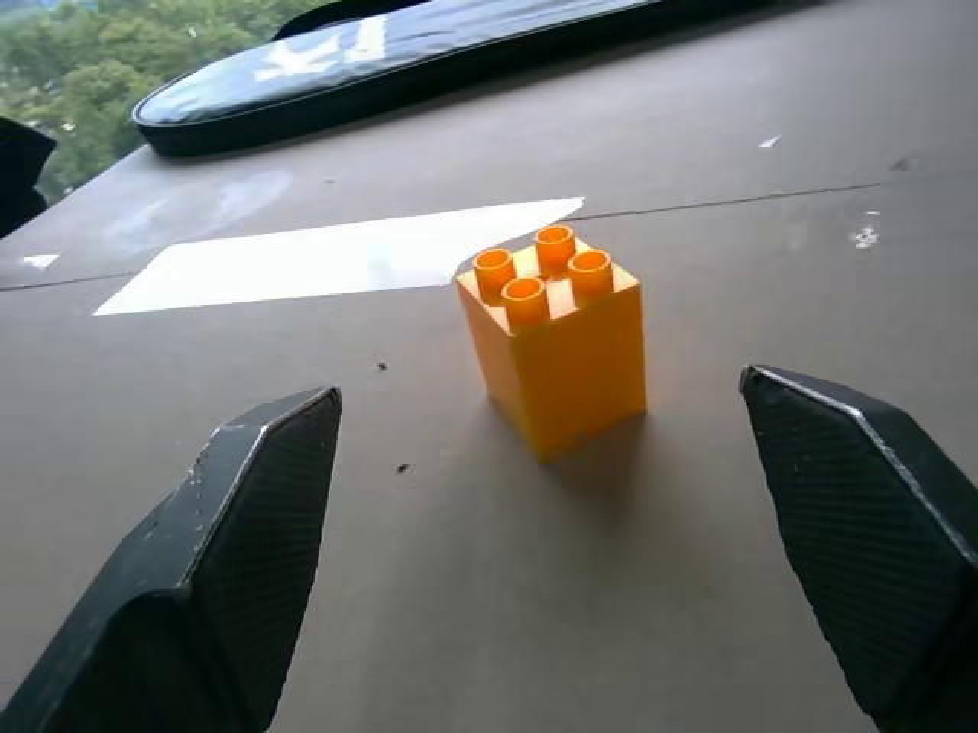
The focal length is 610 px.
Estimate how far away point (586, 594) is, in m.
0.116
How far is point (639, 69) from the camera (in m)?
0.373
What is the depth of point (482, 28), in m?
0.413
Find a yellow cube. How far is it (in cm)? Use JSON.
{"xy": [552, 309], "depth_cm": 13.4}
